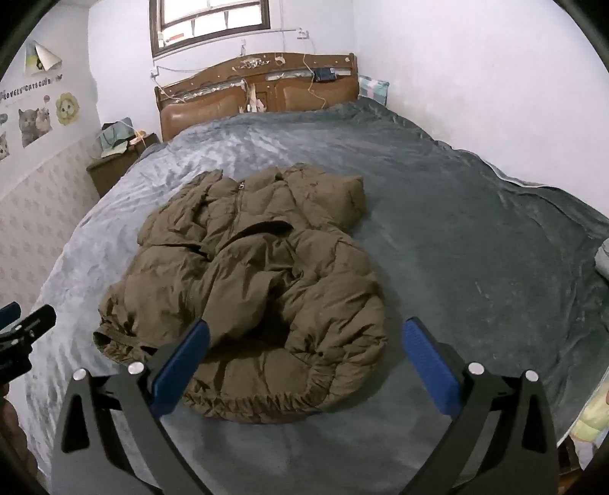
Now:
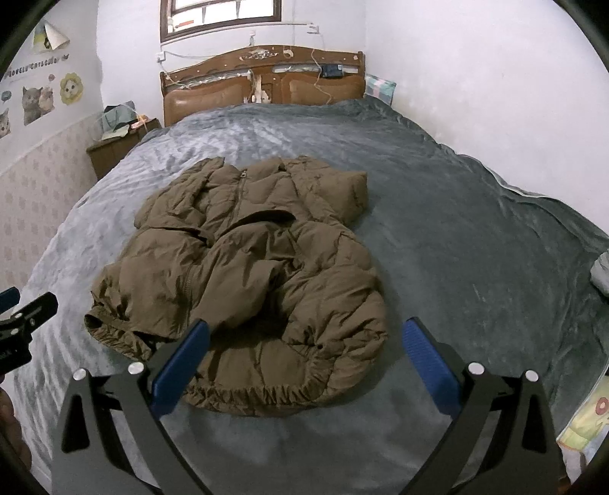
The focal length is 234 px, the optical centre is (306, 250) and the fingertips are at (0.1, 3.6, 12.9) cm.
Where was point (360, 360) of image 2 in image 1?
[360, 365]
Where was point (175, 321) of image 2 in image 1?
[179, 334]
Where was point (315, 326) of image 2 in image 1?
[315, 334]
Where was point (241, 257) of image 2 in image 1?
[240, 269]
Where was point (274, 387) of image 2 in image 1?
[276, 395]
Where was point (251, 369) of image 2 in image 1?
[255, 378]
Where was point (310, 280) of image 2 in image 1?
[309, 289]
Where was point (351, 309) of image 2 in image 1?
[350, 316]
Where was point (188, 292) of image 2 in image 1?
[190, 306]
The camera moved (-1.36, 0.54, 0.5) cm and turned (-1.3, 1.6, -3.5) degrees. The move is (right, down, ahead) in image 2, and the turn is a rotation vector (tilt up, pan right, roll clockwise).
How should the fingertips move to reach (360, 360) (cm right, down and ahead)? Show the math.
Same point in image 1: (360, 365)
Lens distortion: large, but it has little effect on this depth
Without the rotation = (360, 365) rotated by (1.3, -1.6, 3.5) degrees = (346, 361)
Shift in x = 346 - 360 = -14 px
Pixels from centre = 346 - 306 = 40 px
Depth = (focal length * move right - pixels from centre * move ahead) / shift = (234 * (-1.36) - 40 * 0.5) / (-14) = (-318.24 - 20) / (-14) = -338.24 / (-14) = 24.2 cm
Right of the camera ~ 6.1 cm
Down from the camera ~ 12.6 cm
Offset = (right, down, depth) - fingertips = (6.1, 12.6, 24.2) - (0.1, 3.6, 12.9) = (6.0, 9.0, 11.3) cm
If I closed now, would that point be between the fingertips? no
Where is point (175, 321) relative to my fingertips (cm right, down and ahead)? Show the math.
Same point in image 1: (179, 334)
Lens distortion: too large to triangulate
Estimated depth ~ 28.3 cm
Right of the camera ~ -18.5 cm
Down from the camera ~ 10.0 cm
Offset = (right, down, depth) - fingertips = (-18.5, 10.0, 28.3) - (0.1, 3.6, 12.9) = (-18.6, 6.4, 15.4) cm
If I closed now, would that point be between the fingertips? no
